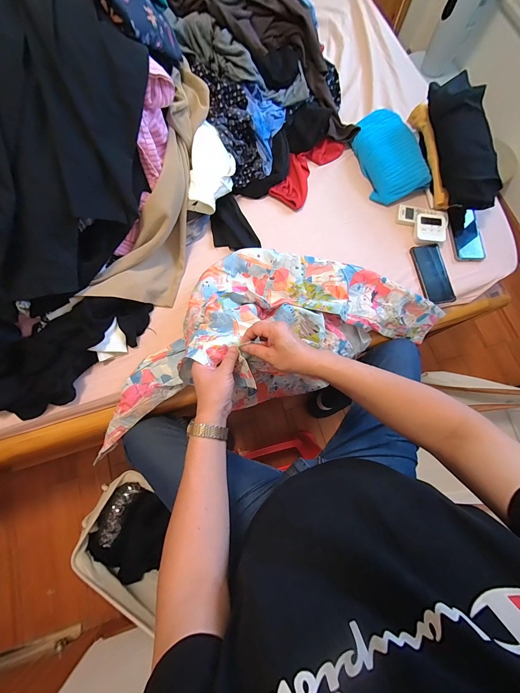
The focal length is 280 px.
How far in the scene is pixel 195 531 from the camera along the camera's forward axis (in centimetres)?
37.1

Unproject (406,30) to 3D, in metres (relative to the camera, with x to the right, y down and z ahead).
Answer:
(0.782, -1.681, 1.488)

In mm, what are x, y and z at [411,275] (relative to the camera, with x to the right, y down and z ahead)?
(394, -184, 724)

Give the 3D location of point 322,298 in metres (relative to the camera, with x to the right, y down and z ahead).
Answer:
(0.142, -0.109, 0.632)

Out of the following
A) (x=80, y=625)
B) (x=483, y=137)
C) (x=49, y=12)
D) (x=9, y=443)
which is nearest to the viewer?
(x=49, y=12)

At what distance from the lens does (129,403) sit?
60.4cm

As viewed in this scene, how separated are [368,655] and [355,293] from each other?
1.935ft

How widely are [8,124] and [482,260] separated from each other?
3.324ft

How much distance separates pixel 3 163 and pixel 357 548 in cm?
70.1

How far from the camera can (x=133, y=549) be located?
90.0 cm

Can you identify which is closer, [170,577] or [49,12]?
[170,577]

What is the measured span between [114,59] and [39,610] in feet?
4.898

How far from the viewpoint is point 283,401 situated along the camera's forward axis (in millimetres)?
1119

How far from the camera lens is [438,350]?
1.206 metres

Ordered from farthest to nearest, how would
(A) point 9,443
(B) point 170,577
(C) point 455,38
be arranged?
(C) point 455,38, (A) point 9,443, (B) point 170,577

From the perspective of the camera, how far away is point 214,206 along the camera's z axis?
68.1cm

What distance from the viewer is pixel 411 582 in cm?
23.1

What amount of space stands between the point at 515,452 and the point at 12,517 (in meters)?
1.400

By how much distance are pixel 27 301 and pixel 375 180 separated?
0.892 meters

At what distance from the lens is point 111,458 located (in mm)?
1049

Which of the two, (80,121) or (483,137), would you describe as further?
(483,137)

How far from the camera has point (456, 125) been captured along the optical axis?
27.20 inches
